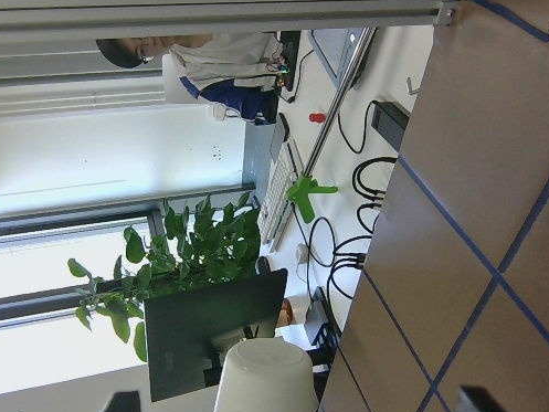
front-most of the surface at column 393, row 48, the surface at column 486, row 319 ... the surface at column 486, row 319
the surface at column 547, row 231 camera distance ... 518 mm
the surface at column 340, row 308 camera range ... 1183 mm
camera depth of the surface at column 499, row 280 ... 592 mm
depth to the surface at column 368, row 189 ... 890 mm
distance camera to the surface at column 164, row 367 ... 1200 mm
